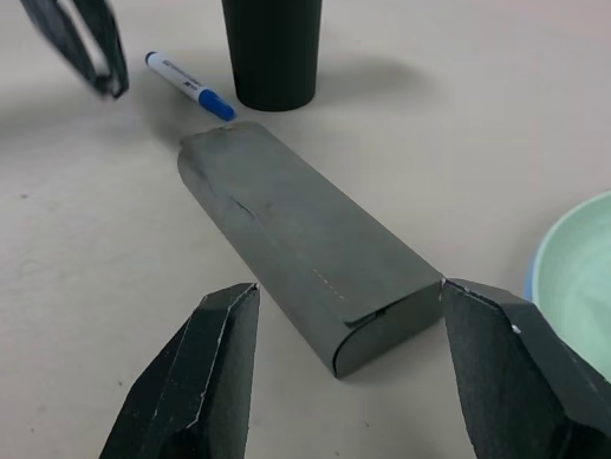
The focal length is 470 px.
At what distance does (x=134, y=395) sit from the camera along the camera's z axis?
6.6cm

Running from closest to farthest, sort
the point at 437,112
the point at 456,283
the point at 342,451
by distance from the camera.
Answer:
the point at 456,283, the point at 342,451, the point at 437,112

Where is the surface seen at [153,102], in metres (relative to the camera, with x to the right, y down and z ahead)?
(-0.107, -0.089, 0.327)

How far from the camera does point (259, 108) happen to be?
31.8 cm

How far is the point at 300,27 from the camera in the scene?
0.934 ft

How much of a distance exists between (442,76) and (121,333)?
30.0cm

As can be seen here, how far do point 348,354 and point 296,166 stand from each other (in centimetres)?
10.3

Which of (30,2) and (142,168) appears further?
(142,168)

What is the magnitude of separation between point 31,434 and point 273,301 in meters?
0.098

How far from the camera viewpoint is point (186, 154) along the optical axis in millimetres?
237

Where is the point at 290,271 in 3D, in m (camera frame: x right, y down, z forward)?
(-0.006, 0.017, 0.182)

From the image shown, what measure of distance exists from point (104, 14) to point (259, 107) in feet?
0.365

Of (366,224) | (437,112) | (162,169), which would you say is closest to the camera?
(366,224)

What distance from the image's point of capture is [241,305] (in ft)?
0.283

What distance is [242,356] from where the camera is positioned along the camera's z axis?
0.283 feet

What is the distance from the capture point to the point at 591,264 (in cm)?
19.5

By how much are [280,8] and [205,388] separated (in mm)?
255

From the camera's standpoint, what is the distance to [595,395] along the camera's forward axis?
0.206 feet

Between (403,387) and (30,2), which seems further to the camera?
(30,2)

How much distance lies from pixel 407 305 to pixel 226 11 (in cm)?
21.7

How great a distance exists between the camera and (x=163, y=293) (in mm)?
197

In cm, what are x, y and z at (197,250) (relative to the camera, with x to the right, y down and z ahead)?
(-5.1, 1.0, 21.8)

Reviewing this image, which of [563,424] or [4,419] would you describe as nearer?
[563,424]
